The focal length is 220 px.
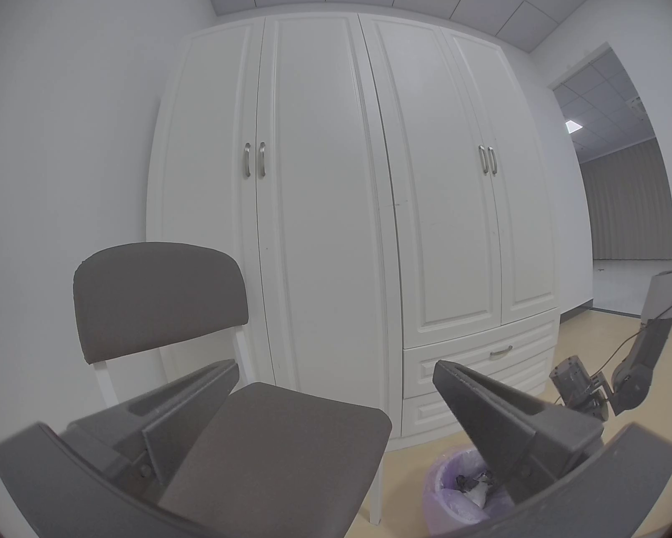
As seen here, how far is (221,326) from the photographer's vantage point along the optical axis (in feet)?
1.505

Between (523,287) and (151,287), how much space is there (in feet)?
3.655

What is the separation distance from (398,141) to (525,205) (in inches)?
22.13

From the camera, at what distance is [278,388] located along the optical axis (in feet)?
1.613

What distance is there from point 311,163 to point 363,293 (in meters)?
0.409

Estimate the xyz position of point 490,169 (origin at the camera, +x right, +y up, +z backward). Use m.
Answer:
(0.559, 0.352, -0.632)

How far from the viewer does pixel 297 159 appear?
1.911 feet

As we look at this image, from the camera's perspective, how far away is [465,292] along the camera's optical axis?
25.41 inches

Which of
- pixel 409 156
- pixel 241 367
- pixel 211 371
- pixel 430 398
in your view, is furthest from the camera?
pixel 430 398

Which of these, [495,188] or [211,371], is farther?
[495,188]

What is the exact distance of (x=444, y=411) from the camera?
0.666 metres

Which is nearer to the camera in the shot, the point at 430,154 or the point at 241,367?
the point at 241,367

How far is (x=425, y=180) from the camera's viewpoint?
614 millimetres

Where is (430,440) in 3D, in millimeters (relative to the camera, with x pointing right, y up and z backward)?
(370, -676, -676)

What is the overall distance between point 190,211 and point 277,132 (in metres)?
0.358

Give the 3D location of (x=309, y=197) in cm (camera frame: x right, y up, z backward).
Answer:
(-7.6, 20.4, -59.1)

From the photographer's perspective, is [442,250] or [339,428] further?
[442,250]

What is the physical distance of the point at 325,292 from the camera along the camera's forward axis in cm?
61.0

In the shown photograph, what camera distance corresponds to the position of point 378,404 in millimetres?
641

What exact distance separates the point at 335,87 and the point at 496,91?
717 mm

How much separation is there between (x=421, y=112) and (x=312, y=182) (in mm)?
458

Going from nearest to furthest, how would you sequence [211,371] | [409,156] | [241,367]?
1. [211,371]
2. [241,367]
3. [409,156]

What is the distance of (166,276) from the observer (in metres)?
0.361
